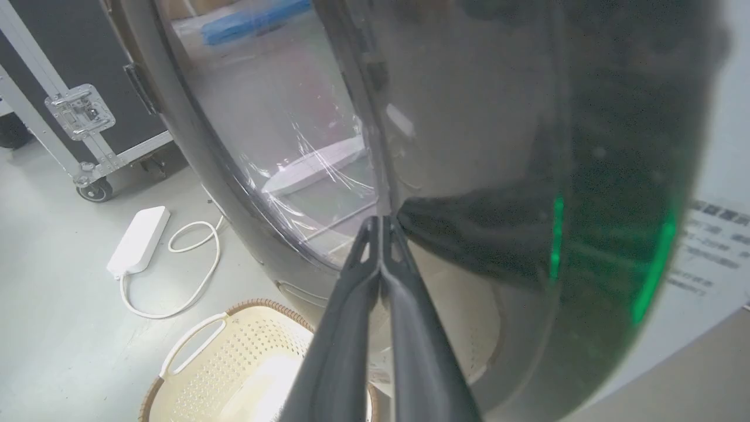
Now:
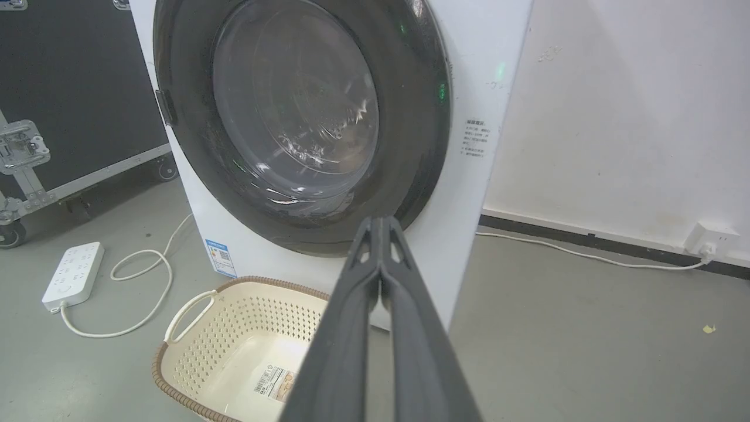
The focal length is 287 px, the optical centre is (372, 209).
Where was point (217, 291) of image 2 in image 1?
[228, 314]
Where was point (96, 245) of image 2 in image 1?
[161, 210]
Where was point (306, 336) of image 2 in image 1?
hidden
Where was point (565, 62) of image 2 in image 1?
out of view
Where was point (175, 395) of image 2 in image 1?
out of view
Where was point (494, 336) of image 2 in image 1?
out of view
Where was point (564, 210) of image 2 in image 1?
out of view
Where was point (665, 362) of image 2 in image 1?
out of view
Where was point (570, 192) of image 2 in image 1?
out of view
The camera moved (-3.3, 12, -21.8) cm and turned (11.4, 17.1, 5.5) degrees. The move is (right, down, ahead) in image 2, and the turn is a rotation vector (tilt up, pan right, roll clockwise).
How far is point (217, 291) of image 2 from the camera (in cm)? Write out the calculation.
Match in image 1: (228, 314)
Lens distortion: small
With the camera's turn undone = (228, 314) rotated by (-11.4, -17.1, -5.5) degrees = (87, 448)
Shift in y = 448 - 291 = 157 px
Pixels from centre = 448 - 209 = 239 px
Depth = (focal length · move down - pixels from centre · move ahead) / shift = (287 · 12 - 239 · (-21.8)) / 157 = (3444 - (-5210.2)) / 157 = 8654.2 / 157 = 55.1 cm
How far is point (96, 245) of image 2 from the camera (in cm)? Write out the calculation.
Match in image 1: (161, 210)
Lens distortion: too large to triangulate
Estimated depth ≈ 85.5 cm
